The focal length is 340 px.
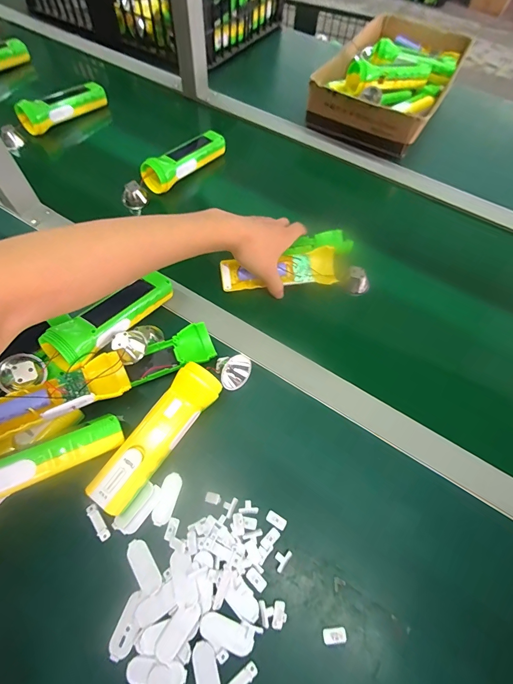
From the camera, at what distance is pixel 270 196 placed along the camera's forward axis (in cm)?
104.2

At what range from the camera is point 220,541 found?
327mm

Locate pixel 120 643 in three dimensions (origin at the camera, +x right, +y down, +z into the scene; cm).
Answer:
(-11.9, 26.4, 29.6)

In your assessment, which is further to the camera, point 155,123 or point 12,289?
point 155,123

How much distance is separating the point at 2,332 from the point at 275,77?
1.098 m

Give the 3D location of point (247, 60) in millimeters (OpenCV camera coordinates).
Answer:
(-25, -741, 893)

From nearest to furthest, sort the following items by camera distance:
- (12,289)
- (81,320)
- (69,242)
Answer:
(12,289), (69,242), (81,320)

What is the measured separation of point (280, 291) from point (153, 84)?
63.1 centimetres

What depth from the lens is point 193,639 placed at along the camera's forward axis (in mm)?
299

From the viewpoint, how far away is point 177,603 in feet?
1.005

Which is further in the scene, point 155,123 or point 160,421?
point 155,123

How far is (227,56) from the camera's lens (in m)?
0.831

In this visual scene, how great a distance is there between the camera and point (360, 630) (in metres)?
0.307

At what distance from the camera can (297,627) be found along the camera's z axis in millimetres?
307

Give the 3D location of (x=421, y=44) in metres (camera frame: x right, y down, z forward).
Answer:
(0.391, -0.707, 0.804)

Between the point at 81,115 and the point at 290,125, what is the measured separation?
1.454ft

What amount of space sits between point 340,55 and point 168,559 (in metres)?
0.926

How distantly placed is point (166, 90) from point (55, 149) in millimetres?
275

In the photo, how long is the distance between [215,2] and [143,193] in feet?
1.700

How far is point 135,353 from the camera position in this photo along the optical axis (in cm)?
39.7

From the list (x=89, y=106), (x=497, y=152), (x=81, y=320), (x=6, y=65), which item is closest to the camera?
(x=81, y=320)

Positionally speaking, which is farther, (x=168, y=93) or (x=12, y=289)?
(x=168, y=93)

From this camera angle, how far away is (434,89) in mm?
715
